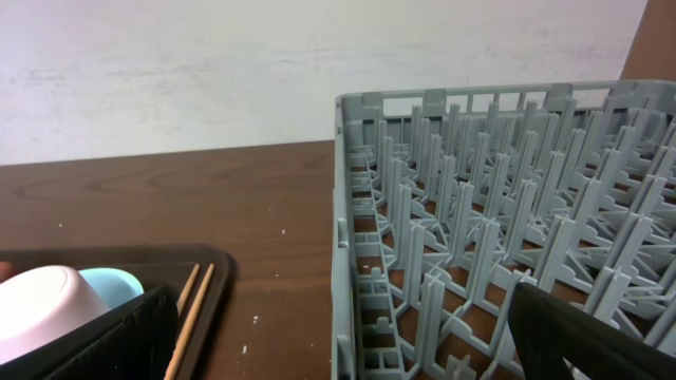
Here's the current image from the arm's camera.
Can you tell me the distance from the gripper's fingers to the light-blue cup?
~25.5 cm
